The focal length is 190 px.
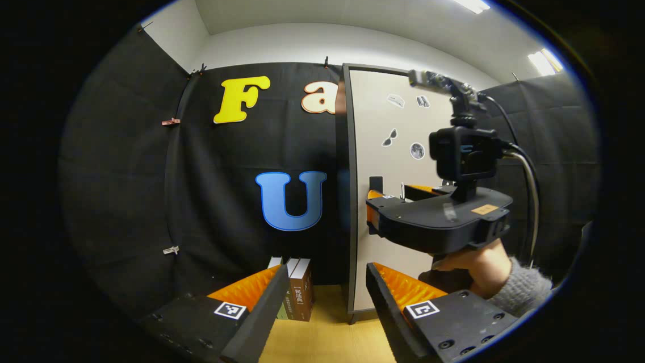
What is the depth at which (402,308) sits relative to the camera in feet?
0.230

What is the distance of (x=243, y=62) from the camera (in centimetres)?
80.1

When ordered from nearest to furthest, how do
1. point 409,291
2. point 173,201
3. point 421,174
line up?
1. point 409,291
2. point 421,174
3. point 173,201

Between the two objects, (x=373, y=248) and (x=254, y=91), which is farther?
(x=254, y=91)

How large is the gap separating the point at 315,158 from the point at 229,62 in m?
0.904

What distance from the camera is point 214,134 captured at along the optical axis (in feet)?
2.513

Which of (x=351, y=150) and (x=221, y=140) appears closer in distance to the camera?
(x=351, y=150)

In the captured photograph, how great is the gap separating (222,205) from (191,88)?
790 mm

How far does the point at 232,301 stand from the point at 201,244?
3.036ft

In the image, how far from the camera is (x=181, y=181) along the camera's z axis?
71.2cm

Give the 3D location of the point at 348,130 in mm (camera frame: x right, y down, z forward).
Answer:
(65, -142, 429)

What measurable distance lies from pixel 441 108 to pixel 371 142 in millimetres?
284

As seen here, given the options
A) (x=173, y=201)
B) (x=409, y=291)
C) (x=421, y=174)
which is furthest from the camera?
(x=173, y=201)

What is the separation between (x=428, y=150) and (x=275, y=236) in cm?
77.9

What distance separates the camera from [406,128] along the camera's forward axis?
42.6cm

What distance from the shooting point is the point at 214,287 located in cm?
74.0

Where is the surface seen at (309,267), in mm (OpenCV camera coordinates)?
(-52, 369, 613)

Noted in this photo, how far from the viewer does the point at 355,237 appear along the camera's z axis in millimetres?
435

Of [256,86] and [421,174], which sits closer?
[421,174]

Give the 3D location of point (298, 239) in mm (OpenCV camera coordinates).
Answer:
(-122, 329, 862)

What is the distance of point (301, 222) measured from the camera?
2.835ft

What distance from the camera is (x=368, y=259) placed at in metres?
0.433

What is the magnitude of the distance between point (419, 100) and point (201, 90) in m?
1.056
